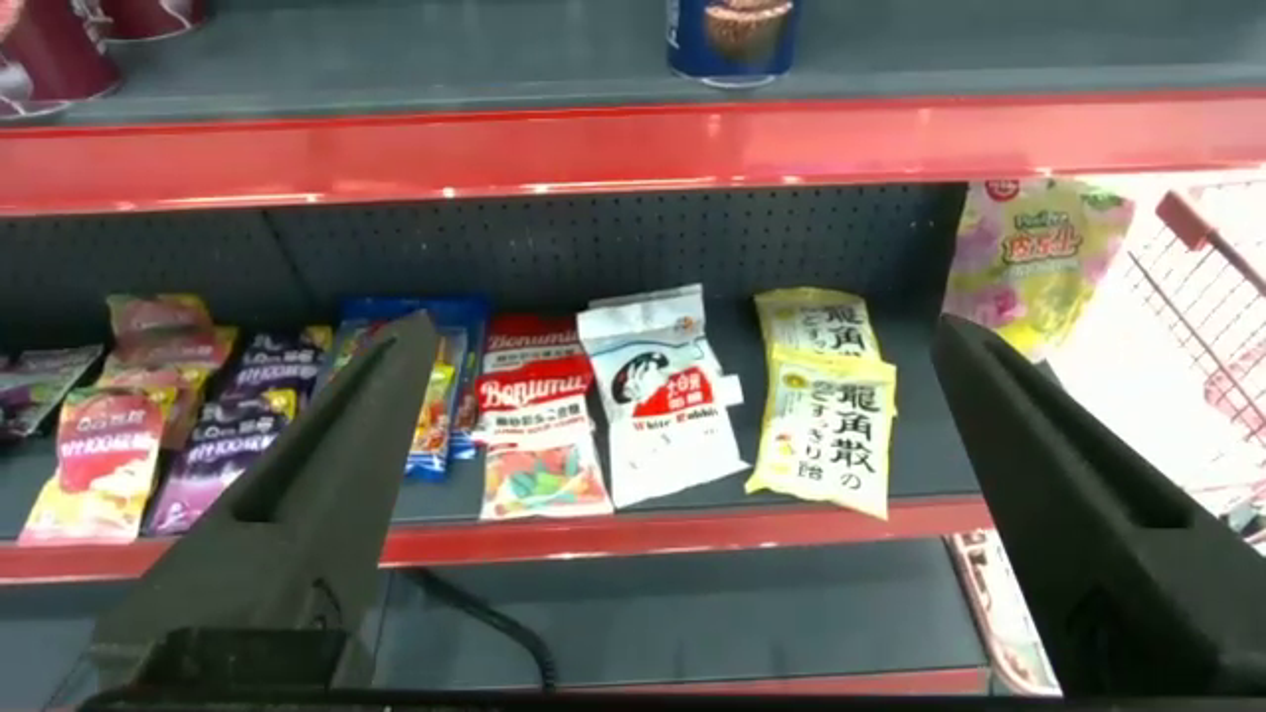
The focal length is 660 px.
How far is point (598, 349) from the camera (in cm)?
70.8
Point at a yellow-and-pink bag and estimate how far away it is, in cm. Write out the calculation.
Location: (1031, 248)
Edge pixels: (961, 215), (1096, 285)
Apparent span = sqrt((1096 - 961)**2 + (285 - 215)**2) = 152 px
True span ~ 16.9 cm
Depth = focal length * true span / apparent span = 660 * 16.9 / 152 = 73.4 cm
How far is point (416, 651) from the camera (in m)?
0.939
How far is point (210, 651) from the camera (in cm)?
6.0
